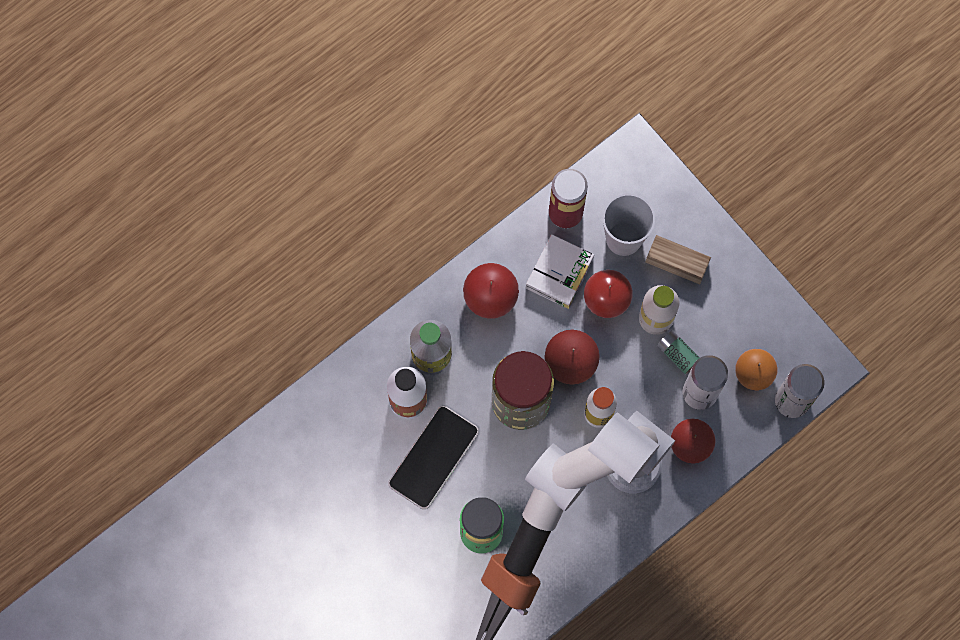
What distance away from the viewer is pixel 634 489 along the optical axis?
2.986 m

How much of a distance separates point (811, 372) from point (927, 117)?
1.051 m

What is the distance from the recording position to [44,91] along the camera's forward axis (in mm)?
3811

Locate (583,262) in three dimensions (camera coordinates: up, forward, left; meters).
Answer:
(0.087, 3.079, -0.156)

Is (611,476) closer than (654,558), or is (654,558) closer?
(611,476)

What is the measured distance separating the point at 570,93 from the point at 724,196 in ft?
1.135

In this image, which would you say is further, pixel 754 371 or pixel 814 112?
pixel 814 112

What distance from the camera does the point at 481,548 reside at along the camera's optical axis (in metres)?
2.939

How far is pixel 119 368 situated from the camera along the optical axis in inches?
144.80

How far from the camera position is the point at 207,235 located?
3.742 metres

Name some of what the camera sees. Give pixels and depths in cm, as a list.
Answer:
- cup (627, 223): 311.8 cm
- bottle (600, 407): 293.9 cm

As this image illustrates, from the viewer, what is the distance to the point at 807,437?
11.979ft

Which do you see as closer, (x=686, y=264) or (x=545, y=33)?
(x=686, y=264)

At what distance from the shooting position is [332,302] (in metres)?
3.711

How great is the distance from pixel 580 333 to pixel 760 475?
0.756 m

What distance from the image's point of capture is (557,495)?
2.704m

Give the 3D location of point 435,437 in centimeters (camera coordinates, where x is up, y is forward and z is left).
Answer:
(-17.4, 302.9, 6.6)

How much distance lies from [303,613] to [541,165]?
3.735 ft
